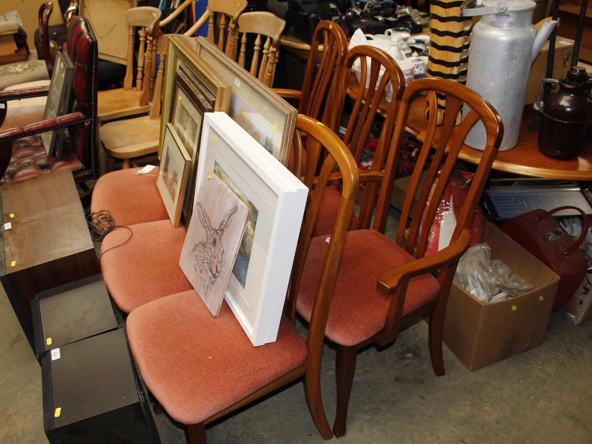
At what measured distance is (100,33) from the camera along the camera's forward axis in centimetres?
336

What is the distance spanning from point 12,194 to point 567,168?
6.63 ft

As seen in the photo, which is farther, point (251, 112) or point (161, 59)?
point (161, 59)

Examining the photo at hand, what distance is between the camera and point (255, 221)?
1.21 m

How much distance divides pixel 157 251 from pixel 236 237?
494mm

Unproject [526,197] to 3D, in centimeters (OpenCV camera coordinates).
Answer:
(98, -10, 215)

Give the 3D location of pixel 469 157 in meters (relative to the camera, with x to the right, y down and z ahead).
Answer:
(0.55, -0.20, 1.59)

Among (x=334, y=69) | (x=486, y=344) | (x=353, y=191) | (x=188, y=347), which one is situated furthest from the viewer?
(x=334, y=69)

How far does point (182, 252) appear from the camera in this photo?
1536 mm

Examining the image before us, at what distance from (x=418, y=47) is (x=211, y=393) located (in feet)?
6.13

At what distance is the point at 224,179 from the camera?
1.35 metres

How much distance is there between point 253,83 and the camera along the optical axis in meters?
1.38

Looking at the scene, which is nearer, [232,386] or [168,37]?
[232,386]

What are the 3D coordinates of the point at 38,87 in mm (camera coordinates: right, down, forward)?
(-1360, -710, 2604)

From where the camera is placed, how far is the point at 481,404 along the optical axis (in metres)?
1.72

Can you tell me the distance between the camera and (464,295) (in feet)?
5.63

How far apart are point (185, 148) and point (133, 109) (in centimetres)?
123

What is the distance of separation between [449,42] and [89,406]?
1523 mm

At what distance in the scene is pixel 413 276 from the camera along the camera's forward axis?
1.28 metres

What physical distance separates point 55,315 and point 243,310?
0.69 meters

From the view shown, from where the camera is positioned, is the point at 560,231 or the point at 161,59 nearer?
the point at 560,231

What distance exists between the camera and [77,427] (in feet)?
4.09

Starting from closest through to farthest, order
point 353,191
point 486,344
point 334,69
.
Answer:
point 353,191 < point 486,344 < point 334,69
